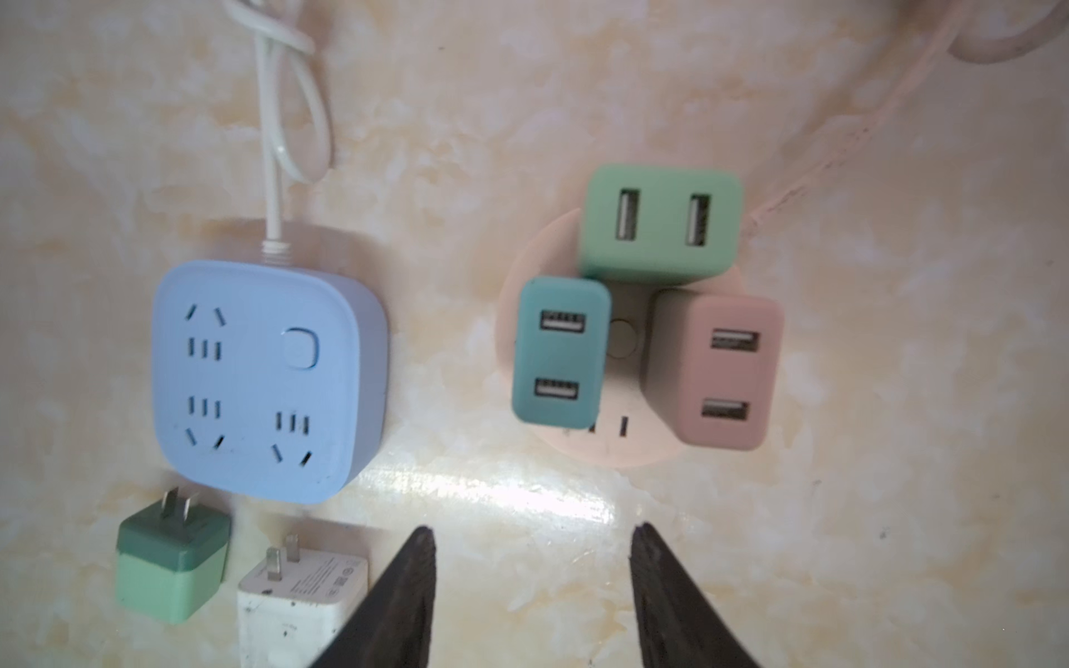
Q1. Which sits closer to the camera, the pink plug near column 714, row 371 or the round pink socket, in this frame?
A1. The pink plug

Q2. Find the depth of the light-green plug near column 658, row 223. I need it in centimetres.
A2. 9.7 centimetres

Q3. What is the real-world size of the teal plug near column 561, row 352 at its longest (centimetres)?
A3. 4.0 centimetres

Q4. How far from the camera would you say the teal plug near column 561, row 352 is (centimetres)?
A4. 10.4 centimetres

